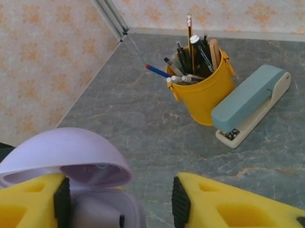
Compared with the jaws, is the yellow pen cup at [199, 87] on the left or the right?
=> right
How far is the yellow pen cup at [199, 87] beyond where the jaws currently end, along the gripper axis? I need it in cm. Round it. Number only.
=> 31
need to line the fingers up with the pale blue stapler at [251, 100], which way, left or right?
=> right
